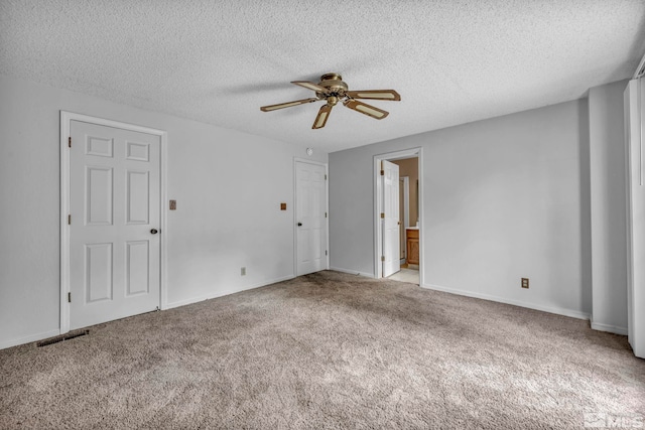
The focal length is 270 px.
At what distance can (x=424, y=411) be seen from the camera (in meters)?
1.57

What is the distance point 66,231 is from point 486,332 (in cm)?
417

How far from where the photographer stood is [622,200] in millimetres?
2543

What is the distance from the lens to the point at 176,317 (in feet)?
9.84

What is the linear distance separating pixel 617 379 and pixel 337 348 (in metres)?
1.95

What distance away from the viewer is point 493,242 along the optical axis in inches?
138

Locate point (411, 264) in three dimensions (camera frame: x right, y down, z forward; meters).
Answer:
(1.97, 1.09, 5.95)

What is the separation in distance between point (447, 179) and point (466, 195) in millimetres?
343

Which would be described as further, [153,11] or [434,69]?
[434,69]

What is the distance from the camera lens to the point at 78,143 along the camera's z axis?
269 centimetres

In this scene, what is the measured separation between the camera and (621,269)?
256 cm

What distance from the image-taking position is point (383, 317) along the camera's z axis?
2.98 m

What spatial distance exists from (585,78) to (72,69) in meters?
4.51

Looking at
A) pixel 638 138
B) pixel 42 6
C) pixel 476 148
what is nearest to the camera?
pixel 42 6

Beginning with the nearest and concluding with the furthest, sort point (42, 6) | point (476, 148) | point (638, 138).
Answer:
point (42, 6), point (638, 138), point (476, 148)

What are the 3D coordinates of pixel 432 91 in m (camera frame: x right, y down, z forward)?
(1.12, -1.25, 2.72)

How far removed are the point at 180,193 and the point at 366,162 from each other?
3063 mm

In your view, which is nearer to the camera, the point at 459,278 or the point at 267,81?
the point at 267,81

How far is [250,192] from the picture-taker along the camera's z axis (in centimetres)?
415

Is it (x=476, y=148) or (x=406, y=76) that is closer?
(x=406, y=76)

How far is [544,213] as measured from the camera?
315cm

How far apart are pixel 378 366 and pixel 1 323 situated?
10.5 ft

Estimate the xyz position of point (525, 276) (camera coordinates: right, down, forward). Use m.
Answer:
(2.47, 0.75, 3.28)
